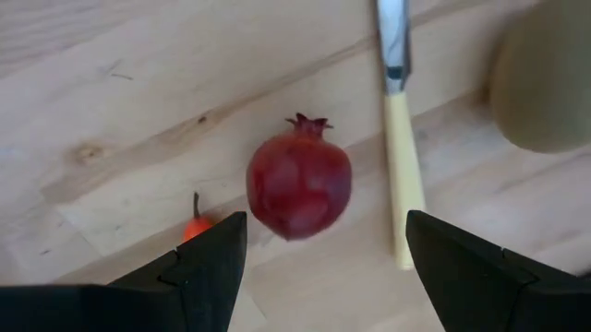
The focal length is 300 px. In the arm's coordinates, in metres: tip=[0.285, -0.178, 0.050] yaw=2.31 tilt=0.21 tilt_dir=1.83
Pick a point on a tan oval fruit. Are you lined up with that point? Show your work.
Tan oval fruit: pixel (540, 92)
Spot straight below the gripper: (319, 207)
Error right in the image ≈ 0.100 m
Error up in the image ≈ 0.039 m
Image right, in the arm's axes = (cos(yaw), sin(yaw)) = (cos(2.31), sin(2.31)) = (-0.674, 0.739)
Image up, in the arm's axes = (-sin(yaw), cos(yaw)) = (-0.739, -0.674)
Move = error right * image right + error up * image up = 0.100 * (-0.674, 0.739) + 0.039 * (-0.739, -0.674) = (-0.096, 0.048) m
Target = tip + move = (0.285, -0.178) + (-0.096, 0.048) = (0.189, -0.130) m
Distance to move = sqrt((-0.096)^2 + 0.048^2) = 0.107 m
Lined up (within 0.02 m)? 0.107 >= 0.02, so no
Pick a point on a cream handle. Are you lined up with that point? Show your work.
Cream handle: pixel (407, 196)
Spot straight below the gripper: (319, 207)
Error right in the image ≈ 0.058 m
Error up in the image ≈ -0.020 m (measured parallel to the ground, though from here the point appears above the landing spot)
Image right, in the arm's axes = (cos(yaw), sin(yaw)) = (cos(2.31), sin(2.31)) = (-0.674, 0.739)
Image up, in the arm's axes = (-sin(yaw), cos(yaw)) = (-0.739, -0.674)
Move = error right * image right + error up * image up = 0.058 * (-0.674, 0.739) + (-0.020) * (-0.739, -0.674) = (-0.024, 0.056) m
Target = tip + move = (0.285, -0.178) + (-0.024, 0.056) = (0.261, -0.122) m
Distance to move = sqrt((-0.024)^2 + 0.056^2) = 0.061 m
Lined up (within 0.02 m)? 0.061 >= 0.02, so no
